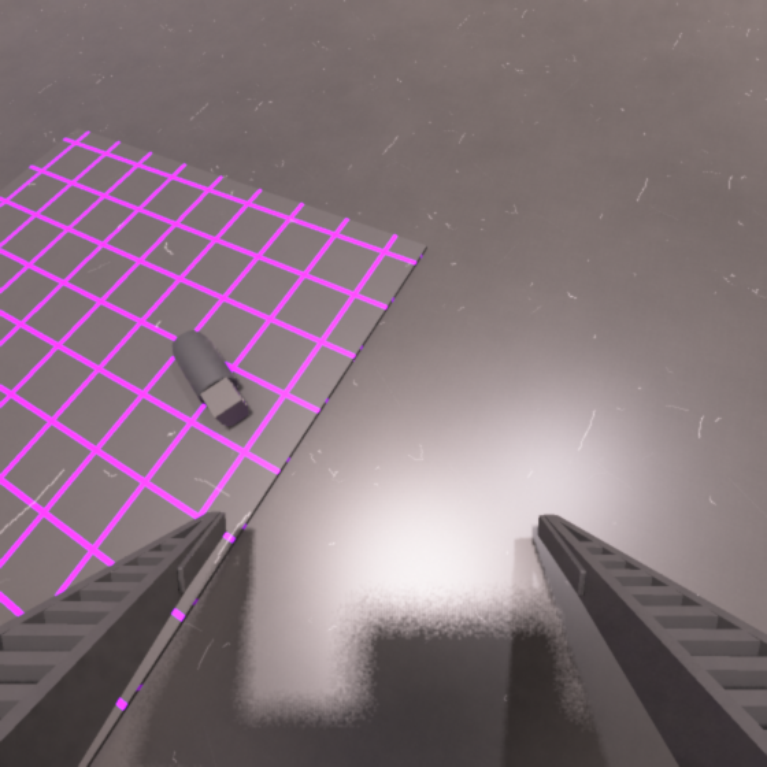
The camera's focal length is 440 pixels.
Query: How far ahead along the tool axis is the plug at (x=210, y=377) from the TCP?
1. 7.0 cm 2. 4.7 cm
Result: 2
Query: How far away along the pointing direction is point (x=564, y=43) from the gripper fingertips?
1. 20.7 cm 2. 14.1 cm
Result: 1
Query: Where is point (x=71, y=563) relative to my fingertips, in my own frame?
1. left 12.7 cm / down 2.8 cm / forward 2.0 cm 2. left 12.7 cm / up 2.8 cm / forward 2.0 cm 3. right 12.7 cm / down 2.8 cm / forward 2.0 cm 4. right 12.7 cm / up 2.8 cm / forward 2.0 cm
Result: 1
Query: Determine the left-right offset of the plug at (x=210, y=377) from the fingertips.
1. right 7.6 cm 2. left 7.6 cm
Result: 2
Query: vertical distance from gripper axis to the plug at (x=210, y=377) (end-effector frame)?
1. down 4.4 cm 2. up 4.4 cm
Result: 2
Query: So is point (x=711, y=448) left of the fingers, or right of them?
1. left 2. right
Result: 2
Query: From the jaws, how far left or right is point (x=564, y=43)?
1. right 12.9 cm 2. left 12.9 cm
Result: 1
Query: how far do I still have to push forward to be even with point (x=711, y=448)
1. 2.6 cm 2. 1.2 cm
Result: 1
